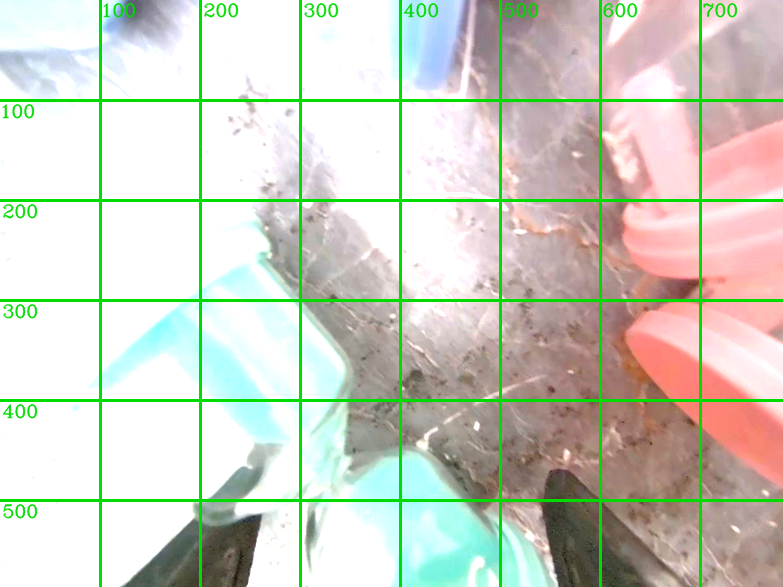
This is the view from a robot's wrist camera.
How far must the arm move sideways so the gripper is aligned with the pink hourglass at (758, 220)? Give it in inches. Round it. In the left-right direction, the pink hourglass at (758, 220) is displaced from the claw by 2 inches right.
